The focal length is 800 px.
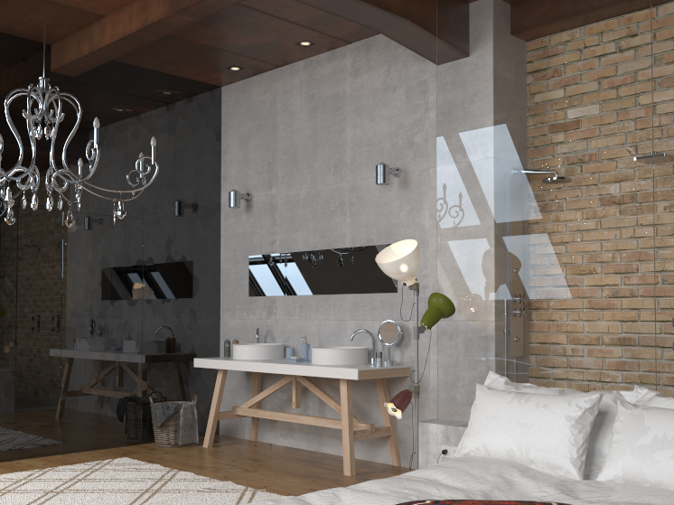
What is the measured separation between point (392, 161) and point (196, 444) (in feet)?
9.94

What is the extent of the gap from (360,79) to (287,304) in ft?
6.63

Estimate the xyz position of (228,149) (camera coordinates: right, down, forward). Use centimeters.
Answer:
(-104, -99, 777)

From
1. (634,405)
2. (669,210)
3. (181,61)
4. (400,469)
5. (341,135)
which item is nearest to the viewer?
(634,405)

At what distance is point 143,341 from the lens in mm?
7139

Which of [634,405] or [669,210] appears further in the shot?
[669,210]

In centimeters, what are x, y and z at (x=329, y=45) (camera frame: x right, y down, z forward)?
(-6, -170, 668)

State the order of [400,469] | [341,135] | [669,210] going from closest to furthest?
[669,210]
[400,469]
[341,135]

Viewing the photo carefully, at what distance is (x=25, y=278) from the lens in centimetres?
645

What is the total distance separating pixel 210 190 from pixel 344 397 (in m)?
2.86

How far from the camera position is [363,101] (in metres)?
6.49

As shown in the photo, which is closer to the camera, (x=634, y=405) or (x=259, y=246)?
(x=634, y=405)

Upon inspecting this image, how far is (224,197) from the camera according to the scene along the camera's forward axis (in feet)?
25.5

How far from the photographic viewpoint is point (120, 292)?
702 centimetres

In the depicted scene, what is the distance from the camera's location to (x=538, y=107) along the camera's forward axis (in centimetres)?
457

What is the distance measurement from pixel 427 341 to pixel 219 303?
2.60 m

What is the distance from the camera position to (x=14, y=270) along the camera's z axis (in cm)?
639

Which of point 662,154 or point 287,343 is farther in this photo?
point 287,343

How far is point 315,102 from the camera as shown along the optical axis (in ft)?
22.6

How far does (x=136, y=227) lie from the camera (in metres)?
7.17

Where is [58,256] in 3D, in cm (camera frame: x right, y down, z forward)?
(-229, 3, 665)

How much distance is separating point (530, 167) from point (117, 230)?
390cm

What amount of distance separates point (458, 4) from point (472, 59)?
39cm
